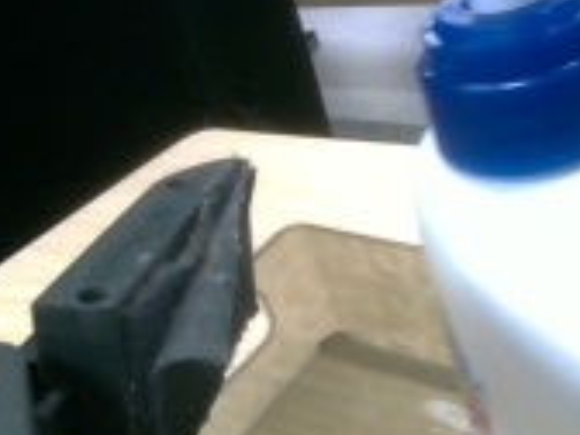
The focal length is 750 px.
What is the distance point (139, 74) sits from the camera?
160.2cm

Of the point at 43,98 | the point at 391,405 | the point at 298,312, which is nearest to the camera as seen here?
the point at 391,405

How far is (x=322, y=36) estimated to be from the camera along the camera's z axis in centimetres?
283.5

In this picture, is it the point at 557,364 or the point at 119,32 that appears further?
the point at 119,32

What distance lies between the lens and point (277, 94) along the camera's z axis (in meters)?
1.66

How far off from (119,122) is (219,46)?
254 millimetres

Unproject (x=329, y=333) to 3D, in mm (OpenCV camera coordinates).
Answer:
(24, 64, 427)

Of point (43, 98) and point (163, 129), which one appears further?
point (163, 129)

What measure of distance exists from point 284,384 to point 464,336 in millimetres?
290

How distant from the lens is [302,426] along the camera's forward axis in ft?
1.27

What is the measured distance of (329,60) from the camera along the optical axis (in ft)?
8.54

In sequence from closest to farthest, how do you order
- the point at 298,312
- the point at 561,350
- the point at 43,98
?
the point at 561,350 < the point at 298,312 < the point at 43,98

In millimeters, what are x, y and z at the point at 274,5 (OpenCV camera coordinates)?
(-29, -429, 1520)

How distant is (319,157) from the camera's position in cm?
62.4

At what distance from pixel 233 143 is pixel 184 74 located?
96.8 cm

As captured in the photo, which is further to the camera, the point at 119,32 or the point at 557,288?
the point at 119,32

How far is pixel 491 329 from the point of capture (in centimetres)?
12.0

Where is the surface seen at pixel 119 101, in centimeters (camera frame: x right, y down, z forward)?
(-33.3, -23.5, 158.3)

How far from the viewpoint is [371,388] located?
39.0cm

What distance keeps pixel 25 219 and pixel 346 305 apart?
3.944 feet

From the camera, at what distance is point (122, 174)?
5.310 feet

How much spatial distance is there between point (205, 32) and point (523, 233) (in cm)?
152.9

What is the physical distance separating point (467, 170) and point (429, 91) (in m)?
0.01
